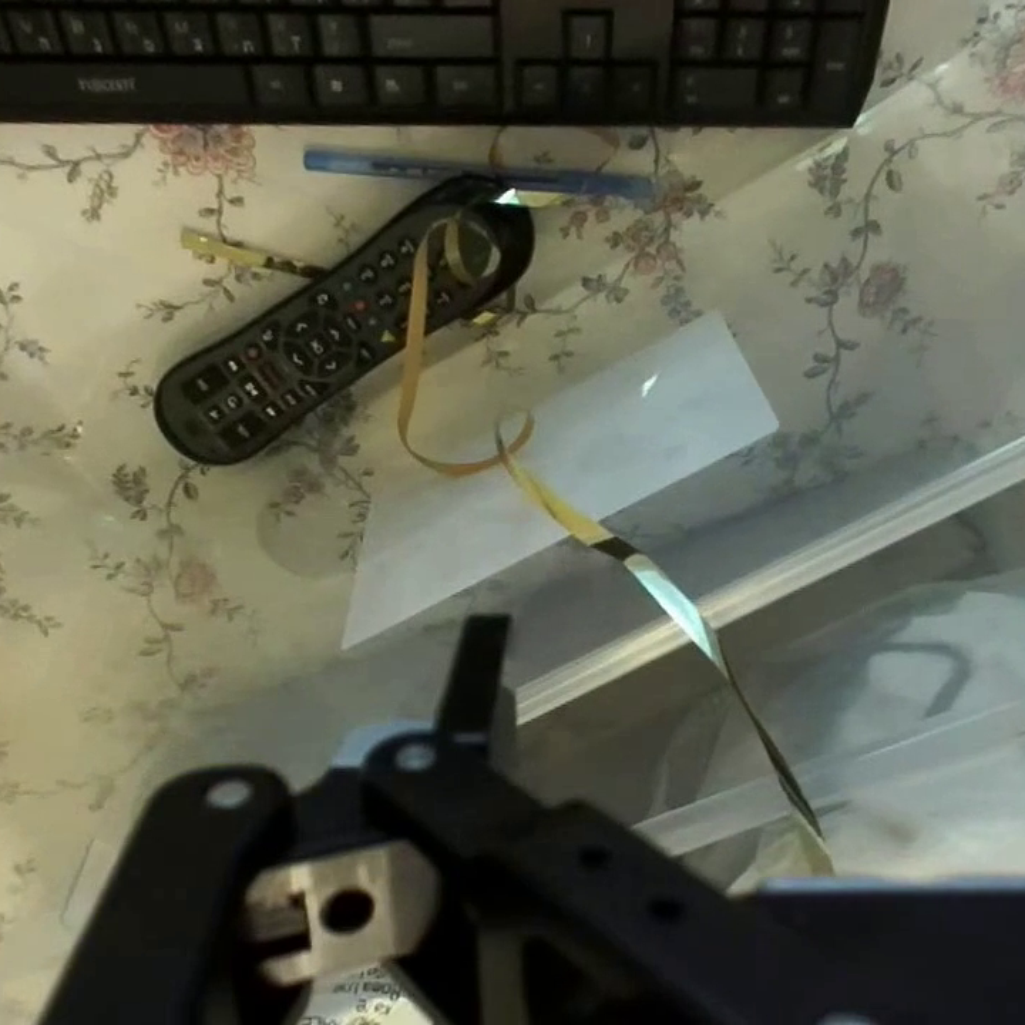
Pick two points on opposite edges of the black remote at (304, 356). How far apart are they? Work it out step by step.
Real span ≈ 19.8 cm
Edge pixels: (173, 447), (522, 206)
Span in pixels = √((522 − 173)² + (447 − 206)²) = 424 px
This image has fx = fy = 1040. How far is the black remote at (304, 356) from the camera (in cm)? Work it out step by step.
Depth = focal length × real span ÷ span in pixels = 1040 × 19.8 ÷ 424 = 48.6 cm
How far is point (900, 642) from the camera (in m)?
0.371
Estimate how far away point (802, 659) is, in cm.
40.6
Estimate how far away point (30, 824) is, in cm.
61.5
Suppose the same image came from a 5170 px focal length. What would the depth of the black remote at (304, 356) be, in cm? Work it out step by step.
Depth = focal length × real span ÷ span in pixels = 5170 × 19.8 ÷ 424 = 241.4 cm
